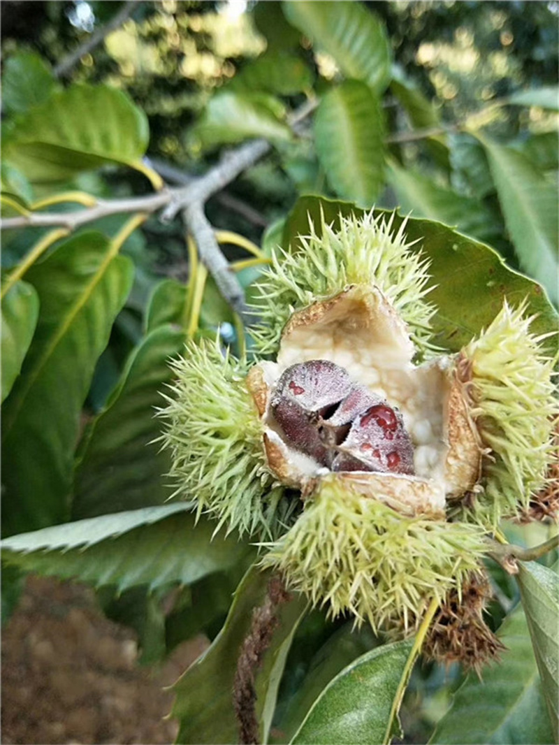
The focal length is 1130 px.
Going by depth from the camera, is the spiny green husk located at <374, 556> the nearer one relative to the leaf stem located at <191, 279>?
Yes.
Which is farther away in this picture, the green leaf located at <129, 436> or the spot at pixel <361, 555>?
It's the green leaf located at <129, 436>.
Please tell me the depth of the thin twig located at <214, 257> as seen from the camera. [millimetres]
About 297mm from the camera.
